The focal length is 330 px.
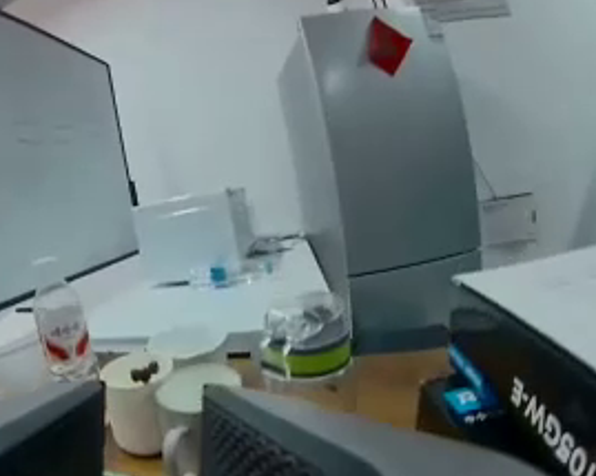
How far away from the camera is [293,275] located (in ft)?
3.026

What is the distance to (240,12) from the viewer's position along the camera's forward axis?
5.496 ft

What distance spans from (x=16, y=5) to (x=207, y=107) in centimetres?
190.0

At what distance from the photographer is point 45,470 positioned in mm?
60

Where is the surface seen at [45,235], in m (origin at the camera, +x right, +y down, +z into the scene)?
(-0.731, -0.003, 0.791)

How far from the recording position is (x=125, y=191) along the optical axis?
1.332 metres

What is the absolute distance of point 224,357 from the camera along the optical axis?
0.405 metres

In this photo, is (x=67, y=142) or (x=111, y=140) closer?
(x=67, y=142)

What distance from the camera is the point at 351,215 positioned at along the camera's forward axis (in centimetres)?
115.1

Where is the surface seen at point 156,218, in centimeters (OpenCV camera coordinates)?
(-40.9, -5.9, 92.4)

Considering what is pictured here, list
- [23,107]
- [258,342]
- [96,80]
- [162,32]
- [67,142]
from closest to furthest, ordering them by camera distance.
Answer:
[258,342]
[23,107]
[67,142]
[96,80]
[162,32]

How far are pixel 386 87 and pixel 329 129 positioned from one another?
25.1 centimetres

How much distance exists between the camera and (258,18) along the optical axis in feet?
5.513

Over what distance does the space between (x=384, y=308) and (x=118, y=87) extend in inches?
72.17

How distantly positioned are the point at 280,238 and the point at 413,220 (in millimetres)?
525

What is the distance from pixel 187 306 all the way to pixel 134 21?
74.17 inches

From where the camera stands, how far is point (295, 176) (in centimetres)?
175.4

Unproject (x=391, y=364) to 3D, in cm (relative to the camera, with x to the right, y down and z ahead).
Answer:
(13.7, 17.4, 49.0)

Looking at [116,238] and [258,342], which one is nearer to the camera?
[258,342]

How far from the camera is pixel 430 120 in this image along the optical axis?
1.169 metres

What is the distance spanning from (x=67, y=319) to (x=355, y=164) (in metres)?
0.994

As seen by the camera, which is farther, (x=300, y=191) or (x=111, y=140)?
(x=300, y=191)

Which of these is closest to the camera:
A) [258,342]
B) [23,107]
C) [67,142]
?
[258,342]
